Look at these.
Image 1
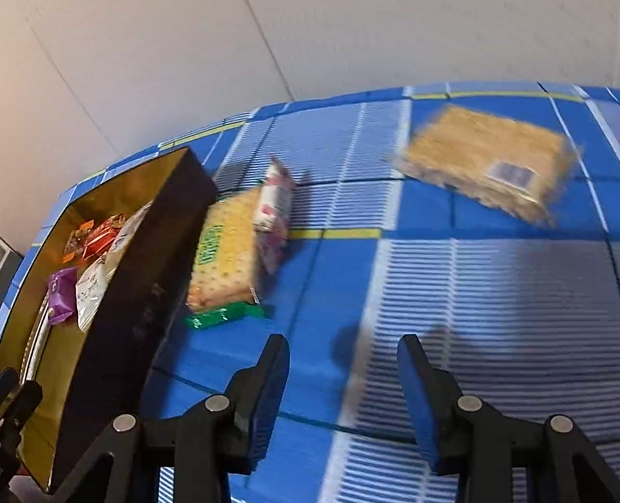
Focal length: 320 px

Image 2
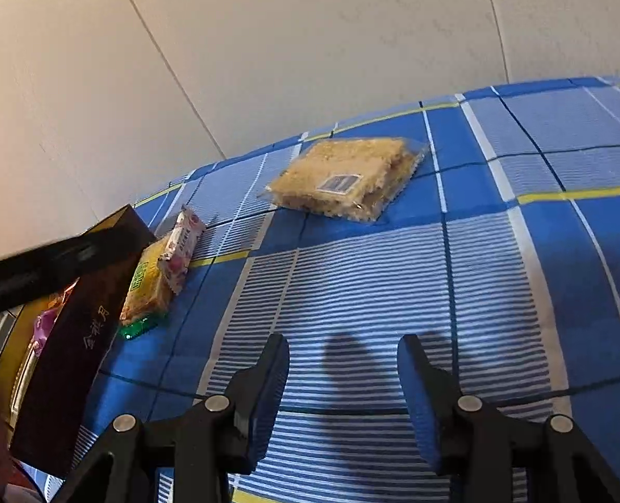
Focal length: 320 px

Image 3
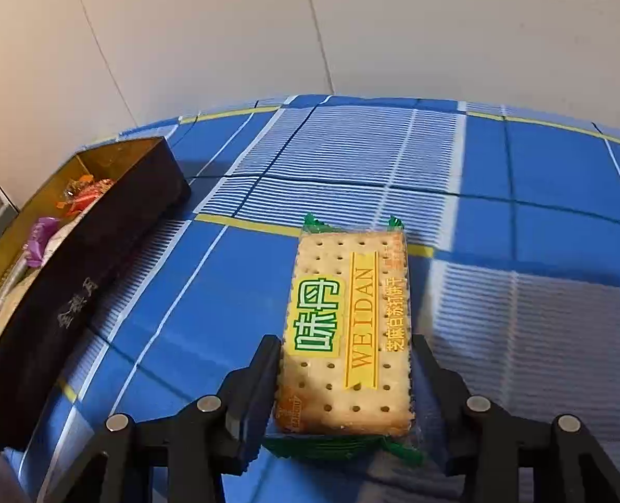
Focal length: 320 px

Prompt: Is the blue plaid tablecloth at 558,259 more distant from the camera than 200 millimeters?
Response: No

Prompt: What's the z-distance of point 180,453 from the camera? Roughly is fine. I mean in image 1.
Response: The camera's distance to point 180,453 comes out to 57 millimeters.

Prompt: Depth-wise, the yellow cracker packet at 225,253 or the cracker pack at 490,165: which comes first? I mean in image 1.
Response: Between the cracker pack at 490,165 and the yellow cracker packet at 225,253, the nearer to the camera turns out to be the cracker pack.

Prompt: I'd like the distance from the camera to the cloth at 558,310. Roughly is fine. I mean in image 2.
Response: The range from the camera to the cloth at 558,310 is 102 millimeters.

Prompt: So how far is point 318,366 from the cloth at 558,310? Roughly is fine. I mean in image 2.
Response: The estimated distance from the cloth at 558,310 to point 318,366 is 110 millimeters.

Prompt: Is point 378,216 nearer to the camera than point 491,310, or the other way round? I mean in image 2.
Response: Measured from the camera, the closer of point 491,310 and point 378,216 is point 491,310.

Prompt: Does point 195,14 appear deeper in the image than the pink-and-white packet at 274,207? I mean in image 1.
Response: Yes

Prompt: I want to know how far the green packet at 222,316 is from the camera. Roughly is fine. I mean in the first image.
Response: Relative to the camera, the green packet at 222,316 sits at a depth of 183 millimeters.

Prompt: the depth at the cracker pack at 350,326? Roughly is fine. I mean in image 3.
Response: The estimated depth of the cracker pack at 350,326 from the camera is 113 millimeters.

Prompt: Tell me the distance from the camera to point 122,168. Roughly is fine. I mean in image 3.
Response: By my estimate, point 122,168 is 288 millimeters from the camera.

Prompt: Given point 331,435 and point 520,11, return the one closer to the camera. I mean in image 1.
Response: Between point 331,435 and point 520,11, the lens is nearest to point 331,435.

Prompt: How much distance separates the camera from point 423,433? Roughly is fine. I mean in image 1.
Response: By my estimate, point 423,433 is 74 millimeters from the camera.

